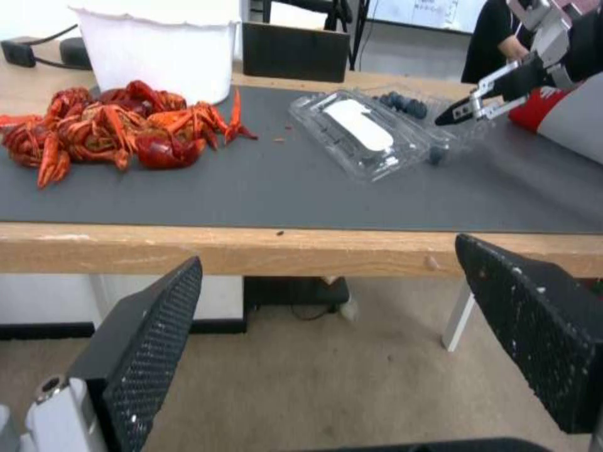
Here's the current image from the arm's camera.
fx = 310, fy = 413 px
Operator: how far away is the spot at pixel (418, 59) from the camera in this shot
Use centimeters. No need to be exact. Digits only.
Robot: 286
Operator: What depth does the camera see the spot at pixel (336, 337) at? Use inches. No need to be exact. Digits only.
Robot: 47
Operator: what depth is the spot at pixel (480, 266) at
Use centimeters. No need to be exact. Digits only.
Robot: 10
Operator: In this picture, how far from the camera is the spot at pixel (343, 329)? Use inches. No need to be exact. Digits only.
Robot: 48
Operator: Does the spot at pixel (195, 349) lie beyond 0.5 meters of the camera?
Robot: Yes
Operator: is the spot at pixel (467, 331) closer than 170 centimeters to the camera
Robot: Yes
